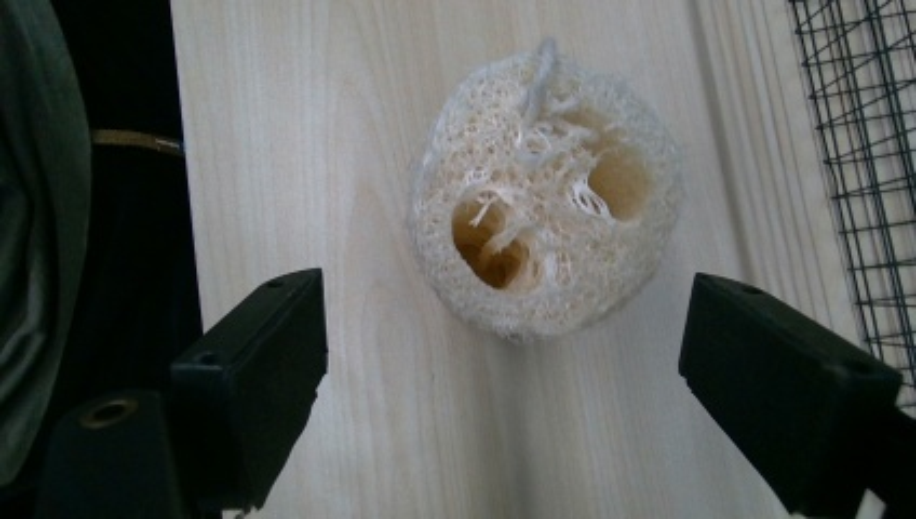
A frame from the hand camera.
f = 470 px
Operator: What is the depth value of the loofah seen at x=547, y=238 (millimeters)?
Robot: About 102 millimeters.
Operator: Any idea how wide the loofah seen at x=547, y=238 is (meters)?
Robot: Approximately 0.058 meters.
